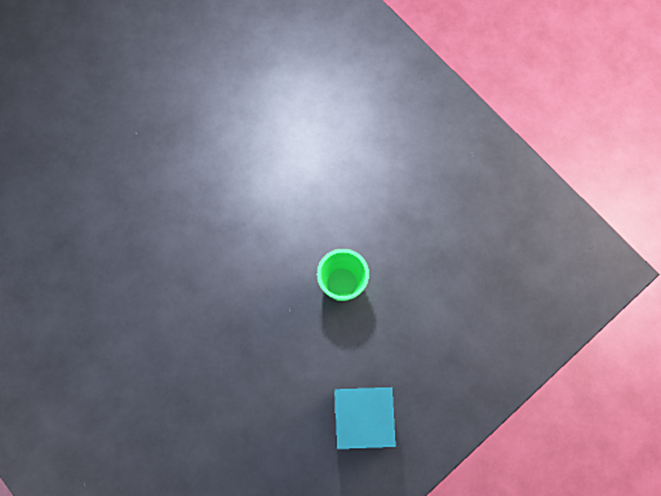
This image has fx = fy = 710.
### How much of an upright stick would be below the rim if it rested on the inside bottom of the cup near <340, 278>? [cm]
Roughly 5 cm

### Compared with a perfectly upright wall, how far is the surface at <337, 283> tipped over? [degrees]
Roughly 90 degrees

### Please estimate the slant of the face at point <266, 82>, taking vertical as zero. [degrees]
Roughly 90 degrees

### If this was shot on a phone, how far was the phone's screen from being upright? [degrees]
Roughly 75 degrees

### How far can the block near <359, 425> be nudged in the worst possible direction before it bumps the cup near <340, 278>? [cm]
Roughly 10 cm

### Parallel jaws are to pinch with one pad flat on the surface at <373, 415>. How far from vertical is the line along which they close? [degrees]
Roughly 0 degrees

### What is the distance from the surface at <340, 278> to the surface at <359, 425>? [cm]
Roughly 18 cm

